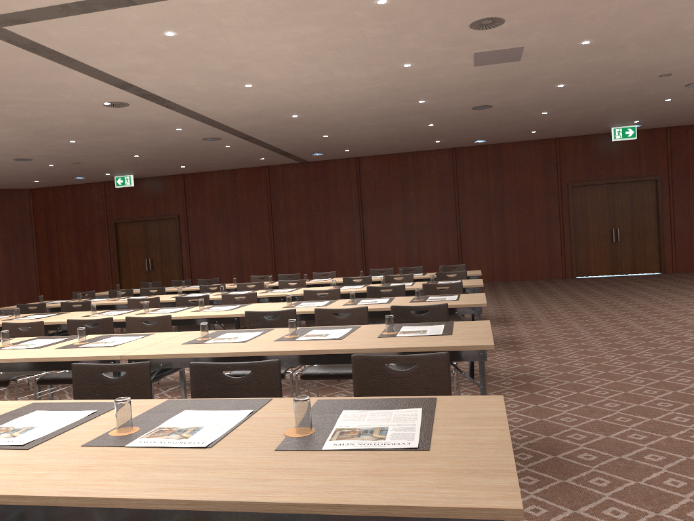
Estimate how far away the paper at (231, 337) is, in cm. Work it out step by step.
Edge pixels: (204, 343), (265, 331)
True span ≈ 43.0 cm
Span in pixels = √((265 − 204)² + (343 − 331)²) = 62 px
Focal length ≈ 600 px
Distance from the camera = focal length × true span ÷ span in pixels = 600 × 43.0 ÷ 62 = 416.1 cm
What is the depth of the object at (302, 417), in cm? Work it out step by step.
Edge pixels: (302, 396), (304, 435)
True span ≈ 12.7 cm
Span in pixels = √((304 − 302)² + (435 − 396)²) = 39 px
Distance from the camera = focal length × true span ÷ span in pixels = 600 × 12.7 ÷ 39 = 195.4 cm
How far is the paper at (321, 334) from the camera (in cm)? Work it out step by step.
Edge pixels: (297, 338), (352, 328)
True span ≈ 37.8 cm
Span in pixels = √((352 − 297)² + (338 − 328)²) = 56 px
Distance from the camera = focal length × true span ÷ span in pixels = 600 × 37.8 ÷ 56 = 405.0 cm
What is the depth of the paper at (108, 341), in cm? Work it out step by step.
Edge pixels: (80, 346), (146, 336)
True span ≈ 48.7 cm
Span in pixels = √((146 − 80)² + (346 − 336)²) = 67 px
Distance from the camera = focal length × true span ÷ span in pixels = 600 × 48.7 ÷ 67 = 436.1 cm
